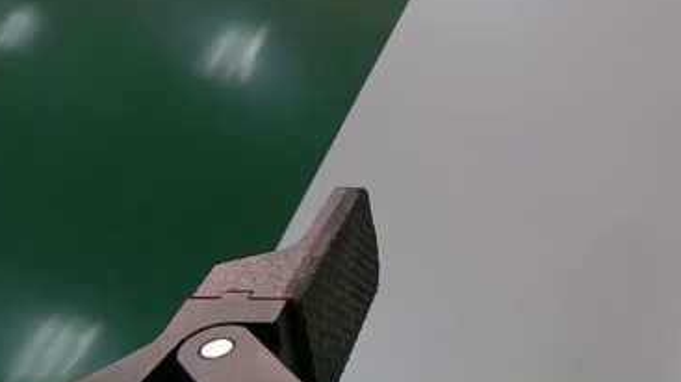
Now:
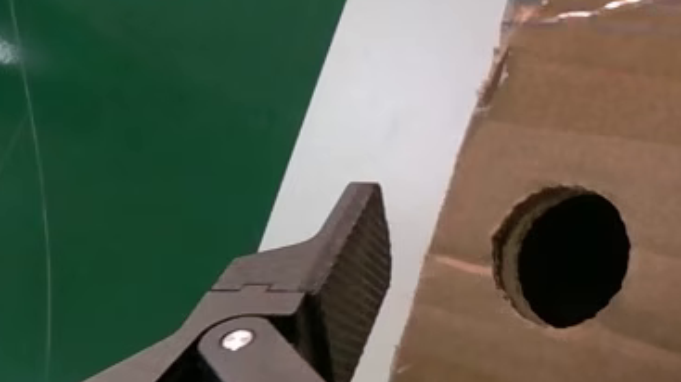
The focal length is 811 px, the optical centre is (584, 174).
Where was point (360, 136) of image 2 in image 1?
out of view
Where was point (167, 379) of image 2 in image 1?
on the gripper
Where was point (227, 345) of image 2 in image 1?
on the gripper
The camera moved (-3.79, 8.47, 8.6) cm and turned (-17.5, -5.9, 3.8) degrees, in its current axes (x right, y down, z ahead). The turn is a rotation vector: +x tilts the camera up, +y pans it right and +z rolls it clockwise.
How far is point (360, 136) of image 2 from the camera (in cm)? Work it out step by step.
In image 1: out of view, so can't triangulate
Depth ≈ 39.4 cm
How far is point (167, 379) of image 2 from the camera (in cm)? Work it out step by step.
In image 1: it moves with the camera, so can't triangulate
Depth ≈ 10.4 cm
